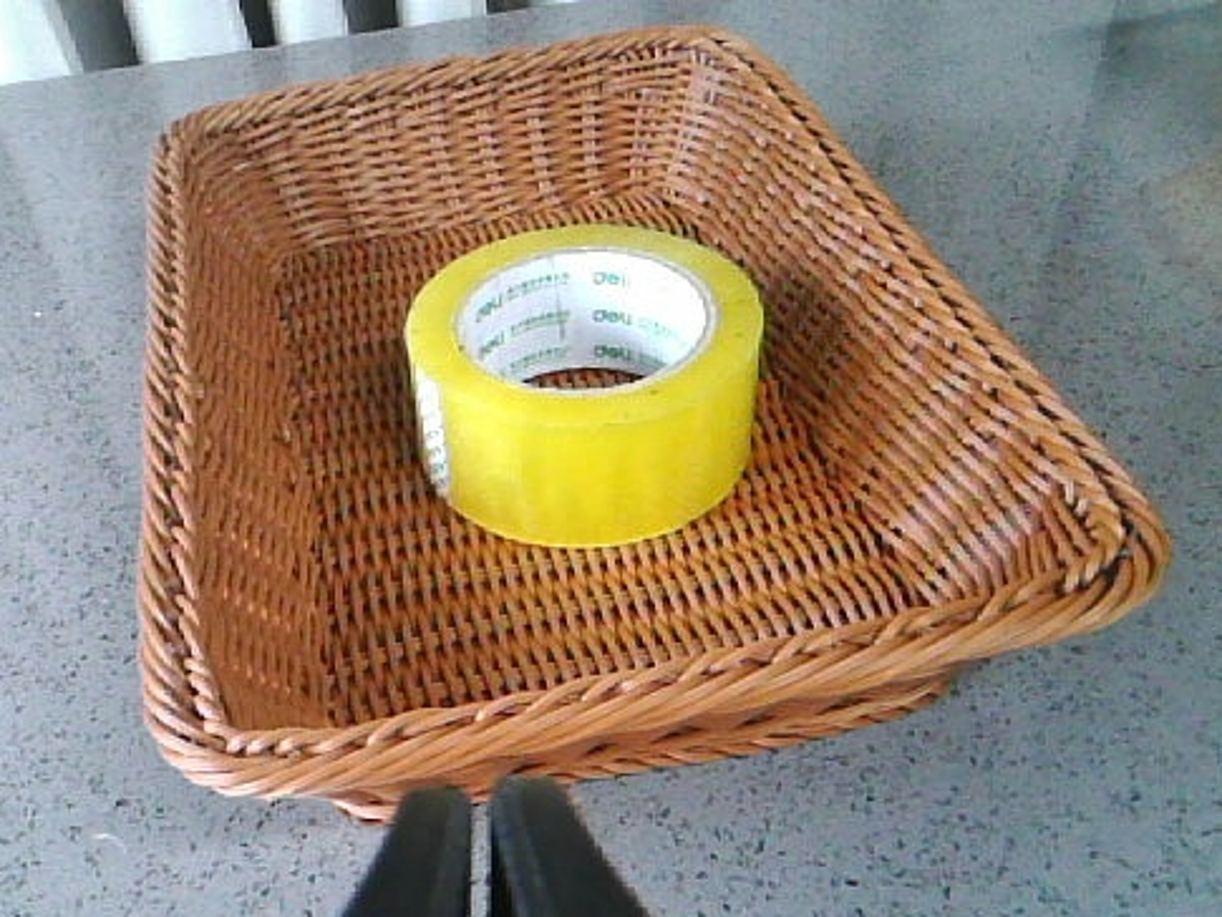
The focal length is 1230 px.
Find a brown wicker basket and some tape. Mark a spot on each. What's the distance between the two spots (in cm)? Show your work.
Brown wicker basket: at (351, 648), depth ≈ 35.4 cm
Tape: at (616, 464), depth ≈ 35.1 cm
Difference across the image ≈ 9.2 cm
Depth difference = 35.4 - 35.1 = 0.3 cm
Total distance = √(difference across the image² + depth difference²) = √(9.2² + 0.3²) = 9.2 cm
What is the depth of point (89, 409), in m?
0.464
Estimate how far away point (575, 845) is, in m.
0.096
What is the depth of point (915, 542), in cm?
35.8
